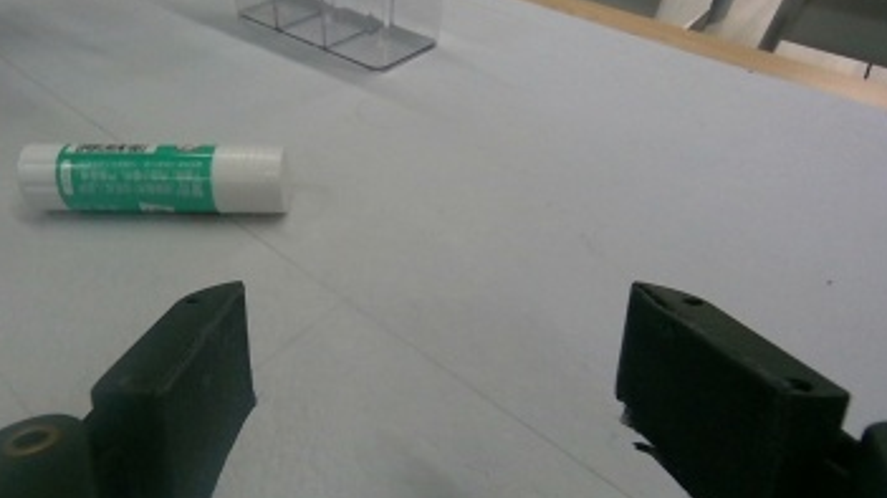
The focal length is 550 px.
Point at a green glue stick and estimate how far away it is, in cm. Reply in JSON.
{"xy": [211, 180], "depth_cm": 20.2}
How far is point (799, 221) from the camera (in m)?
0.23
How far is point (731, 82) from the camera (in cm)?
31.6
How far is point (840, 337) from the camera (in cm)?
18.6
